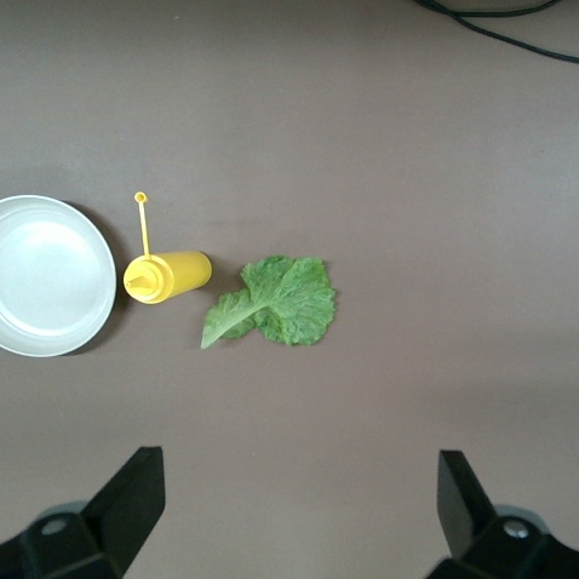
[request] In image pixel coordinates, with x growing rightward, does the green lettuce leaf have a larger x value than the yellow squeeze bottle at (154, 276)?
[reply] yes
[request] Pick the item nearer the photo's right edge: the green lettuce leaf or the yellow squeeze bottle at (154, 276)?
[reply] the green lettuce leaf
